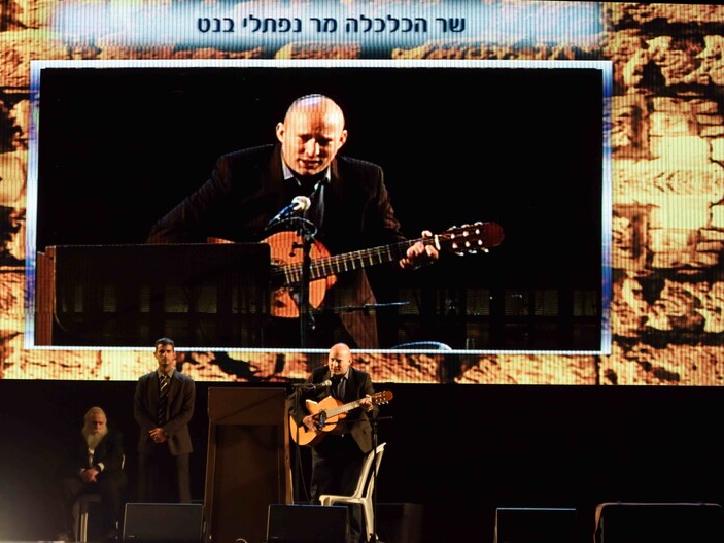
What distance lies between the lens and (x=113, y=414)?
1597 centimetres

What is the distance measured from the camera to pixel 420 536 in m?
15.5

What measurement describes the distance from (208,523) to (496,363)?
2434 millimetres

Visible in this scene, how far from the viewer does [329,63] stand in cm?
1560

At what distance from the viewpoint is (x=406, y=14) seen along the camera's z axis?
15.5 m

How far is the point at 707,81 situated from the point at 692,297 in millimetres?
1440

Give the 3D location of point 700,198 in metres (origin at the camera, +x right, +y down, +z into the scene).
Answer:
(2.25, -0.49, 15.32)

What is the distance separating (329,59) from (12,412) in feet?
10.9

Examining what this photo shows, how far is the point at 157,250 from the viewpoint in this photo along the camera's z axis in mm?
15562

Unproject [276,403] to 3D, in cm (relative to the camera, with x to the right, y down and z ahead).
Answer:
(-53, 82, 1435)

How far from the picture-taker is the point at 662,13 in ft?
50.5

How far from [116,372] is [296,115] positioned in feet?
6.97

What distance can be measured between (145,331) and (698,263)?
373 centimetres

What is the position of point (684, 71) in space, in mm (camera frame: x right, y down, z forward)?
(2148, -1332, 15364)

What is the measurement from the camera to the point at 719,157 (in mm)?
15335

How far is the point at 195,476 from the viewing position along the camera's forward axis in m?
16.1

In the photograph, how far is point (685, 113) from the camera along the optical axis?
1536 cm

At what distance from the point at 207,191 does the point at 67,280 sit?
1.12 m
